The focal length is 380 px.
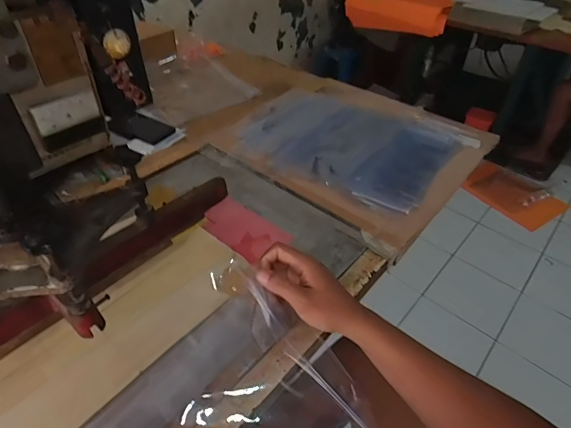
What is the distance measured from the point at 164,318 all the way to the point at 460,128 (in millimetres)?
760

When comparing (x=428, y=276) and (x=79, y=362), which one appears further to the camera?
(x=428, y=276)

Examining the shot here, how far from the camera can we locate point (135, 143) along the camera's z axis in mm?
415

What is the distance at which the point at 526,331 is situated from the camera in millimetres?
1822

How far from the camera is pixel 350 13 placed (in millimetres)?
2283

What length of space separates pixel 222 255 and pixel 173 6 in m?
1.732

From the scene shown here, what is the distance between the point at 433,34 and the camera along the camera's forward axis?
6.748 feet

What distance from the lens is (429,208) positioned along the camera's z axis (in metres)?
0.644

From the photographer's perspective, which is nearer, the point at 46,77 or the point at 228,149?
the point at 46,77

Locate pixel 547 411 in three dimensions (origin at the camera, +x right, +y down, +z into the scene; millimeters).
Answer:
(997, 750, 1484)

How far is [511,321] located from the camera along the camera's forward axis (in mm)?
1824

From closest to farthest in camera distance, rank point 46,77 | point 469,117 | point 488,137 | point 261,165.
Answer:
point 46,77, point 261,165, point 488,137, point 469,117

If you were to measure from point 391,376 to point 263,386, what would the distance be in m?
0.152

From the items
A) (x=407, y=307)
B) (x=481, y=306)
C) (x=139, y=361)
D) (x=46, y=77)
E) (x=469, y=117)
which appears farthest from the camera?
(x=469, y=117)

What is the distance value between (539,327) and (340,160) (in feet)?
5.310

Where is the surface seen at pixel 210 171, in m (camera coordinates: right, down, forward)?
(-0.144, -0.084, 0.725)

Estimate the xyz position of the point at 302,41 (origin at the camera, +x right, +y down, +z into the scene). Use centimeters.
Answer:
(12.3, -123.6, 264.6)

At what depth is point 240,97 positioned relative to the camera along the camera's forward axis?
37.84 inches

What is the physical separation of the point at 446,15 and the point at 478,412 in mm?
2013

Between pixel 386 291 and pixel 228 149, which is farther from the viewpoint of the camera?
pixel 386 291

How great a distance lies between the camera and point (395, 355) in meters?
0.445

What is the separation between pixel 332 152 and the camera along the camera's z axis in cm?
77.9

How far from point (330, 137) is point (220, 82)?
1.237 feet
